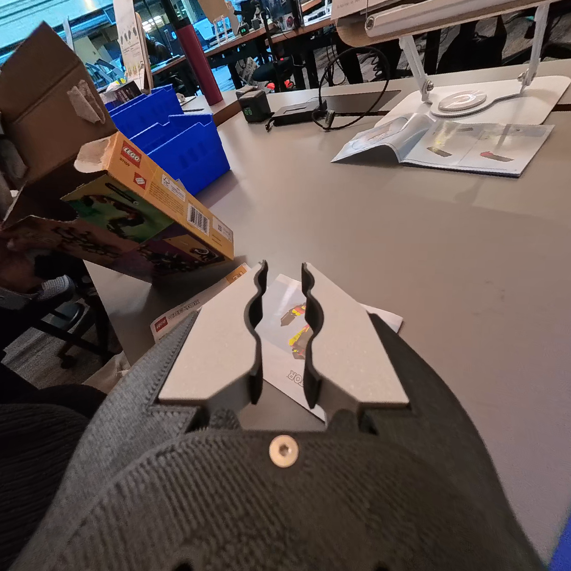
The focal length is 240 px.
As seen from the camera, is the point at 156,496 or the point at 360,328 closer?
the point at 156,496

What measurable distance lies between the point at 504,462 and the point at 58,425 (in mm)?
336

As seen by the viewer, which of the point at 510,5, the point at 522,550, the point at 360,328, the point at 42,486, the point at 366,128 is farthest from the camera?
the point at 366,128

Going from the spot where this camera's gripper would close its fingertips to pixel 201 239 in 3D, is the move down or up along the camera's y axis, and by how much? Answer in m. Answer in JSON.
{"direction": "up", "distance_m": 0.034}

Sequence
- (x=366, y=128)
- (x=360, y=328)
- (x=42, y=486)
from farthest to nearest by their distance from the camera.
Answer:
(x=366, y=128)
(x=42, y=486)
(x=360, y=328)

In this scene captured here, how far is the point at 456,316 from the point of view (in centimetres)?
19.1

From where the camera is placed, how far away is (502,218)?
0.23m

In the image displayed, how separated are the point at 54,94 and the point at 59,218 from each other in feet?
0.33

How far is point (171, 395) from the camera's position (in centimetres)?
6.4

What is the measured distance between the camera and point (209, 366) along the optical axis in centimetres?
7.2

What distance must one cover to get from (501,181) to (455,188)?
4.3cm

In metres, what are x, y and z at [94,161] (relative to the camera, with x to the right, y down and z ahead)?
(-0.140, -0.091, 0.176)

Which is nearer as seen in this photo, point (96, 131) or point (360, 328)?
point (360, 328)

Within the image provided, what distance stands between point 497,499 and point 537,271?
0.739 ft

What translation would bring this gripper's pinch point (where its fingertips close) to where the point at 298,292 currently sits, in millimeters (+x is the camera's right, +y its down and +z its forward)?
(14, 22, 103)

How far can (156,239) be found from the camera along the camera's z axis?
0.25 metres

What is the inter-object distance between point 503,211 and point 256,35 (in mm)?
2531

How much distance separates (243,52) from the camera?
2.13 meters

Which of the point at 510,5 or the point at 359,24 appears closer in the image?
the point at 510,5

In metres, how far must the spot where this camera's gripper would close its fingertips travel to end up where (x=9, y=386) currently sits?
0.41

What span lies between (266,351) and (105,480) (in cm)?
17.8

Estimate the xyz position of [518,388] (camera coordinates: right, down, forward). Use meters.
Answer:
(0.149, 0.066, 0.153)

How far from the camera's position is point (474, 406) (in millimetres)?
154

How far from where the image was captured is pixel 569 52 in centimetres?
151.3

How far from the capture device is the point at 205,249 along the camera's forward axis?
270mm

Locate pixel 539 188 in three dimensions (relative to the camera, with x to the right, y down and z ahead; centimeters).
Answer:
(25.9, -9.9, 24.3)

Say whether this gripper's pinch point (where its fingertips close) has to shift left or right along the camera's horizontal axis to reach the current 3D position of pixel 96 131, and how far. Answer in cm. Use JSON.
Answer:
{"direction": "left", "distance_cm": 14.5}
